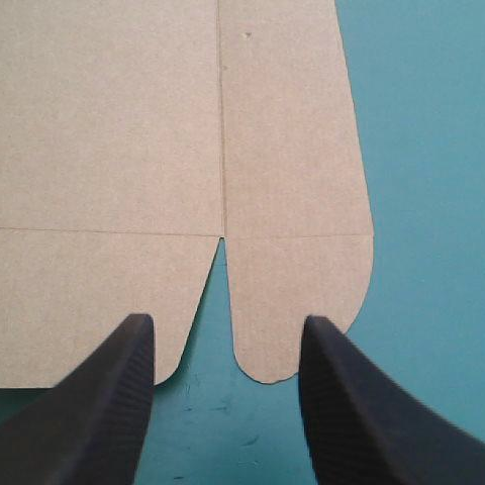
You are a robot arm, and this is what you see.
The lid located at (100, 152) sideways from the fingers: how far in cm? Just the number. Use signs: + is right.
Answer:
-9
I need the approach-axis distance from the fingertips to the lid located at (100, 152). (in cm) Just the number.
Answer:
25
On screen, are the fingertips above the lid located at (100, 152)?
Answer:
no
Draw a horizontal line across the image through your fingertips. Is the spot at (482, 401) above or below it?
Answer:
below
